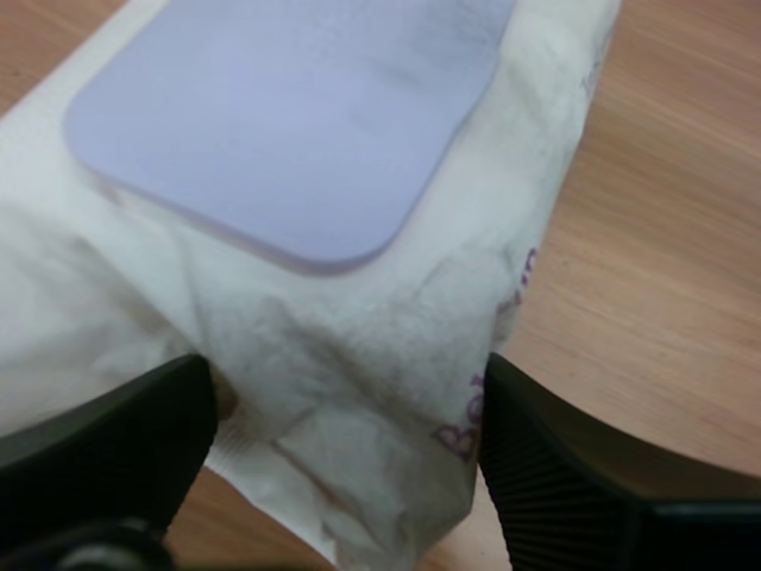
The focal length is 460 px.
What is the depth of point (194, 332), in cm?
8.1
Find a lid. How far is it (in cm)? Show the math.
Pixel: (296, 118)
Opposite edges: (65, 133), (454, 133)
Apparent span = 454 - 65 = 389 px
Real span: about 7.1 cm
Depth = focal length * real span / apparent span = 460 * 7.1 / 389 = 8.4 cm
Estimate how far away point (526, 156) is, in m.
0.10
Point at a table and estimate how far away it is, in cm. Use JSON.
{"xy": [667, 239], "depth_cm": 19.2}
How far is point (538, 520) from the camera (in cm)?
7.4
